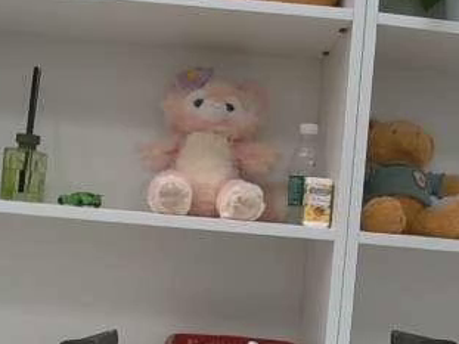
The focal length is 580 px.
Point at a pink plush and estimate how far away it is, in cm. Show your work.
Position in the image: (210, 164)
Endpoints: (167, 139), (272, 148)
Apparent span = √((272 - 167)² + (148 - 139)²) = 105 px
Physical span ≈ 18.6 cm
Depth = focal length × physical span / apparent span = 580 × 18.6 / 105 = 102.7 cm
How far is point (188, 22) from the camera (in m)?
0.971
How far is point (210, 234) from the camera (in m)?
1.114
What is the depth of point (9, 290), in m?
1.110
